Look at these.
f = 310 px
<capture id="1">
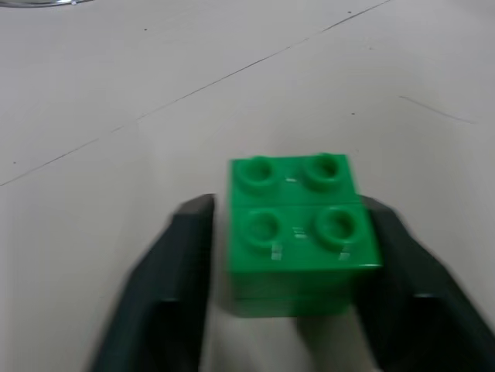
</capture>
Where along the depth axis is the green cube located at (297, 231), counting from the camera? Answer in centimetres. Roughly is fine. ~7 cm
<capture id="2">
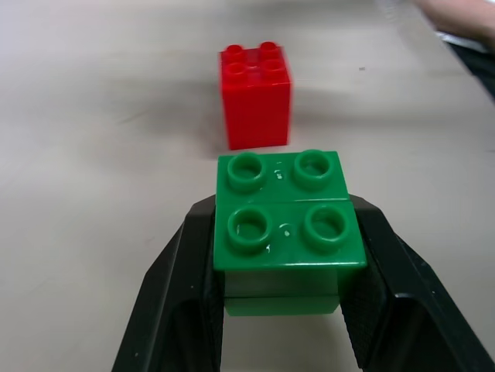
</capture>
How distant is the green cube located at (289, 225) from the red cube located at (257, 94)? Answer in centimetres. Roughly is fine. ~8 cm
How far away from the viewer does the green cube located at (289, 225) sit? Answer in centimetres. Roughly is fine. ~7 cm
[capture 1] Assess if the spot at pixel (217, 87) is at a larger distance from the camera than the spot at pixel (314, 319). yep
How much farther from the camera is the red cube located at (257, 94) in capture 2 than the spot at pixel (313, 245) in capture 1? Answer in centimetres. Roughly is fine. 6 cm
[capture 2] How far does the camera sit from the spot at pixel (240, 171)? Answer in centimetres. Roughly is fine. ~8 cm
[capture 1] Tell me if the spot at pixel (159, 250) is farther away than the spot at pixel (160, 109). nope
